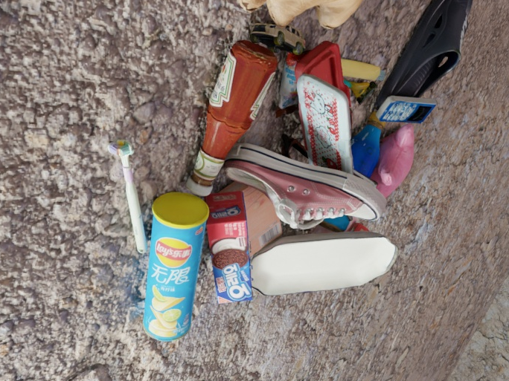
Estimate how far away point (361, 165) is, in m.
1.14
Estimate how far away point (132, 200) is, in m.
0.82
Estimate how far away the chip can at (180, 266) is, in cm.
92.0
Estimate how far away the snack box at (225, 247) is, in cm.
99.3
